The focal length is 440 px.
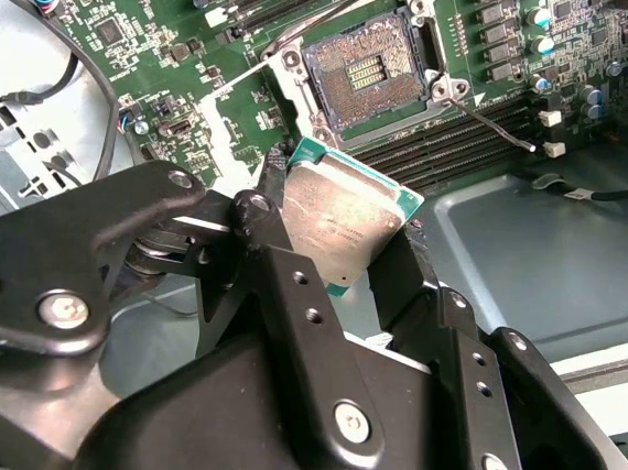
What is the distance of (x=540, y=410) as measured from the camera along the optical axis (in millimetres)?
93

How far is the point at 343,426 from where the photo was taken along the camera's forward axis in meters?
0.062

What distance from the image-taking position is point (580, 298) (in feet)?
0.615

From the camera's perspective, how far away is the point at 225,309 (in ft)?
0.340

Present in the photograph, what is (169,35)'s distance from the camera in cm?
23.1

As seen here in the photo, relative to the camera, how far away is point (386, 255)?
0.486 feet

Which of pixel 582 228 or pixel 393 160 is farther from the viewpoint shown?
pixel 393 160

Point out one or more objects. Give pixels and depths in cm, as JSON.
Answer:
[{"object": "cpu", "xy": [336, 219], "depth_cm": 14.5}]

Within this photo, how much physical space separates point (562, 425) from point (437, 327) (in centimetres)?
3.2

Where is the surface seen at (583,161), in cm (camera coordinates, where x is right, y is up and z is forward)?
(16.0, 4.4, 25.9)

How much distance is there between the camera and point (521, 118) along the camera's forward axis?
0.256 m

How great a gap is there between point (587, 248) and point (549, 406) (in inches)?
5.75

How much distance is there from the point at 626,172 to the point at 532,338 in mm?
124

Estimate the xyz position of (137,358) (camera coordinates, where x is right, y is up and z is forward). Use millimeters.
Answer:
(-111, -78, 271)

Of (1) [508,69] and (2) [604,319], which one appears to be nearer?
(2) [604,319]

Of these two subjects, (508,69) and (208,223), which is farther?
(508,69)

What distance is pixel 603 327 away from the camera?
0.171 metres

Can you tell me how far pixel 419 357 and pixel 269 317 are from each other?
4.4 centimetres
